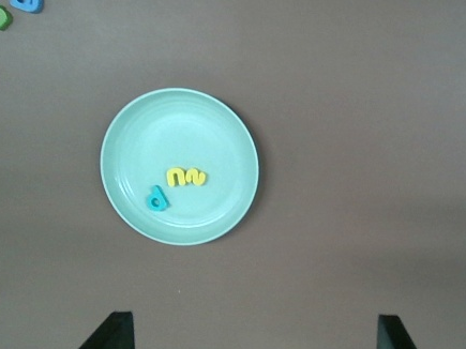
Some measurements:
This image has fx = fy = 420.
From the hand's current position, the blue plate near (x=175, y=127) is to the left.
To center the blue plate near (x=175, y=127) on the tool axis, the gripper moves 12.7 centimetres left and 7.4 centimetres up.
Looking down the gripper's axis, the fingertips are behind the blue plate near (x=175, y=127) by 37.4 centimetres.
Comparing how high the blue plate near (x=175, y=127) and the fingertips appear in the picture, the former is higher.
